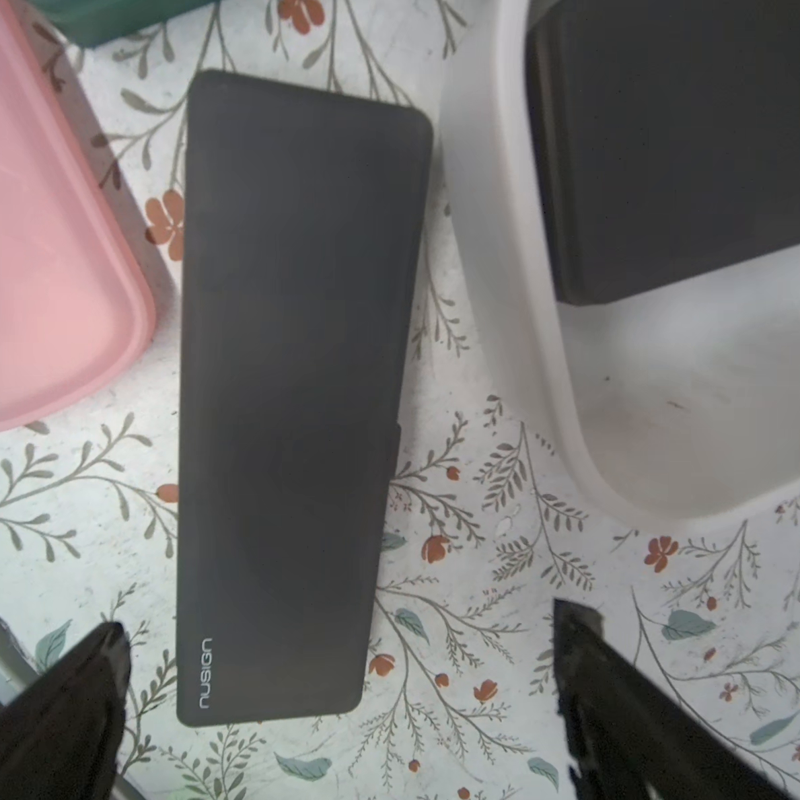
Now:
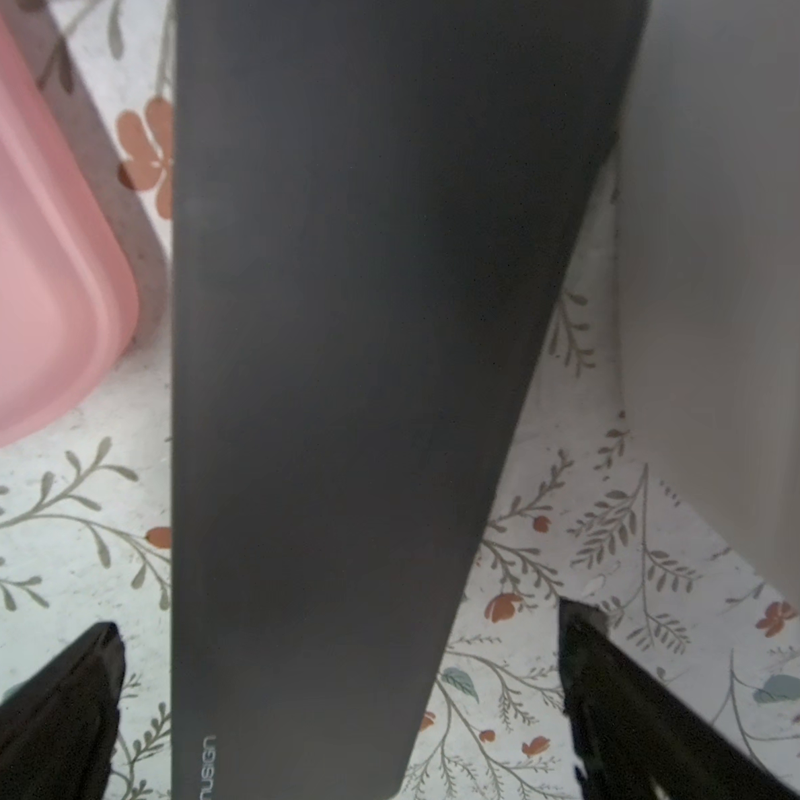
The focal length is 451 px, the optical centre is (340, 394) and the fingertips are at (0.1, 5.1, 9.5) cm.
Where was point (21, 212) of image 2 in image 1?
[92, 254]
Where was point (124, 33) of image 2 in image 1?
[151, 156]
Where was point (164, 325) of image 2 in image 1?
[174, 328]
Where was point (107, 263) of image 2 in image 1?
[140, 284]
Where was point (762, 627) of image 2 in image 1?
[650, 563]
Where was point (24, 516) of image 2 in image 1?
[67, 478]
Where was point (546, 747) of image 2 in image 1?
[495, 692]
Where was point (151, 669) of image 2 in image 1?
[158, 616]
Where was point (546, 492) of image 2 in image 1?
[451, 446]
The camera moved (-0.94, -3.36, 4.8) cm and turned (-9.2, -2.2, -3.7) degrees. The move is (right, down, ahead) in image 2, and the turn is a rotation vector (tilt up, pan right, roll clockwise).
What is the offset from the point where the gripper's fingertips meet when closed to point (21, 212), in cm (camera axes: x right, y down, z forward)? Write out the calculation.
In image 1: (92, 254)
Lens distortion: small
Corrected for the turn = (92, 254) rotated by (9.2, 2.2, 3.7) degrees = (110, 157)
Disparity in x = 110 - 21 = 89 px
Pixels from centre = 110 - 340 = -230 px
Depth = (focal length * move right - pixels from centre * move ahead) / disparity = (451 * (-0.94) - (-230) * 4.8) / 89 = (-423.94 - (-1104)) / 89 = 680.06 / 89 = 7.6 cm
Right of the camera ≈ -5.4 cm
Down from the camera ≈ -2.9 cm
From the fingertips = (right, down, depth) - fingertips = (-5.4, -2.9, 7.6) - (0.1, 5.1, 9.5) = (-5.5, -8.0, -1.9) cm
Between the fingers? no
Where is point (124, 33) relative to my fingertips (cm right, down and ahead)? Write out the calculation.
In image 1: (151, 156)
Lens distortion: small
Corrected for the turn = (151, 156) rotated by (9.2, 2.2, 3.7) degrees = (171, 46)
Disparity in x = 171 - 124 = 47 px
Pixels from centre = 171 - 340 = -169 px
Depth = (focal length * move right - pixels from centre * move ahead) / disparity = (451 * (-0.94) - (-169) * 4.8) / 47 = (-423.94 - (-811.2)) / 47 = 387.26 / 47 = 8.2 cm
Right of the camera ≈ -4.0 cm
Down from the camera ≈ -6.2 cm
From the fingertips = (right, down, depth) - fingertips = (-4.0, -6.2, 8.2) - (0.1, 5.1, 9.5) = (-4.1, -11.3, -1.3) cm
Between the fingers? no
